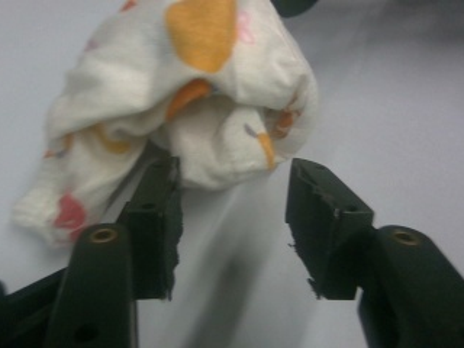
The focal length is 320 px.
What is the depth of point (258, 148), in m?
0.09
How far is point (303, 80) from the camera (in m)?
0.09
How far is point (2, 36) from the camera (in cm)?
18.7
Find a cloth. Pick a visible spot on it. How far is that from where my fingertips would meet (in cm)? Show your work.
Where the fingertips would meet: at (232, 195), depth ≈ 11.4 cm
Cloth: at (192, 79), depth ≈ 8.8 cm
Forward = object depth − fingertip depth = 8.8 − 11.4 = -2.6 cm
Right of the fingertips ≈ -1.3 cm
Down from the fingertips ≈ -3.4 cm
Distance = √(forward² + right² + down²) = √((-2.6)² + (-1.3)² + (-3.4)²) = 4.5 cm
